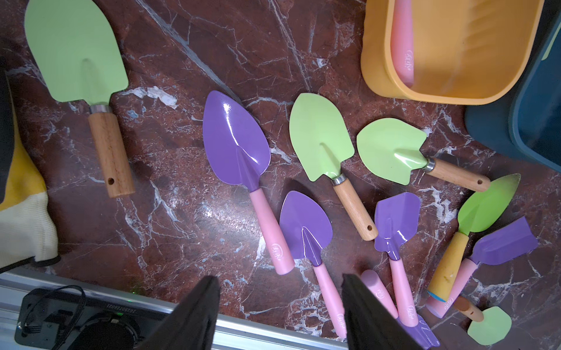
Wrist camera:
Q: Along the approach direction, how far is the black box @ column 79, row 321 past the fingertips? [cm]
A: 7.4 centimetres
Q: Determine the left-right offset of the purple shovel @ column 235, row 142 from the fingertips. [cm]
A: left by 5.1 centimetres
Q: right shift needed to reach the black box @ column 79, row 321? Reply YES or NO.
A: NO
Q: If the hand keeps moving straight where it points, how far until the fingertips are level with the purple shovel @ column 235, row 142? [cm]
A: 15.7 centimetres
